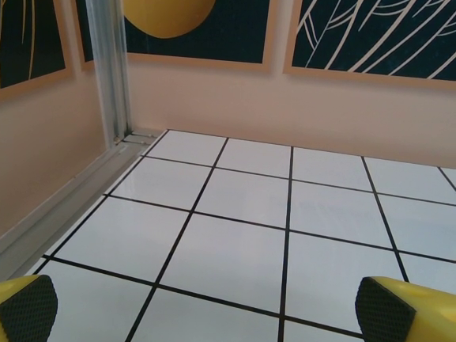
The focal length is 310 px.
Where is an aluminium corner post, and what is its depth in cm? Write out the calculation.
Position in the image: (112, 60)
Edge pixels: (95, 66), (126, 63)
Span in pixels = sqrt((126 - 95)**2 + (66 - 63)**2) = 31 px
Actual span ~ 5.1 cm
Depth = focal length * actual span / span in pixels = 310 * 5.1 / 31 = 51.0 cm
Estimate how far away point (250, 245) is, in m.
0.293
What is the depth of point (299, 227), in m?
0.317
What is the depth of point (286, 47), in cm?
43.1
